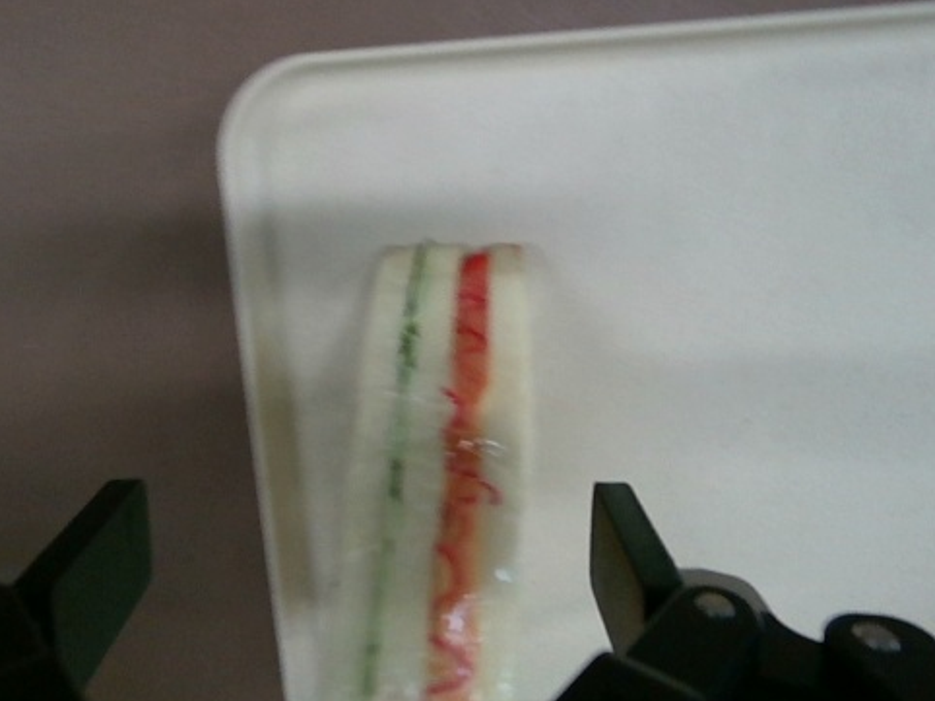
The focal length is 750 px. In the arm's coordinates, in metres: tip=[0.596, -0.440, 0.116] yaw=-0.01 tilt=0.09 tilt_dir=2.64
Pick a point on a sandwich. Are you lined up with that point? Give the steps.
Sandwich: at (447, 476)
Spot straight below the gripper: (407, 397)
Error right in the image ≈ 0.012 m
Error up in the image ≈ -0.017 m
Image right, in the arm's axes = (cos(yaw), sin(yaw)) = (cos(-0.01), sin(-0.01)) = (1.000, -0.010)
Image up, in the arm's axes = (-sin(yaw), cos(yaw)) = (0.010, 1.000)
Move = error right × image right + error up × image up = 0.012 × (1.000, -0.010) + (-0.017) × (0.010, 1.000) = (0.012, -0.017) m
New position = tip + move = (0.596, -0.440) + (0.012, -0.017) = (0.608, -0.457) m
Length of the move = √(0.012² + (-0.017)²) = 0.021 m
Lined up (within 0.02 m)? 0.021 ≥ 0.02, so no
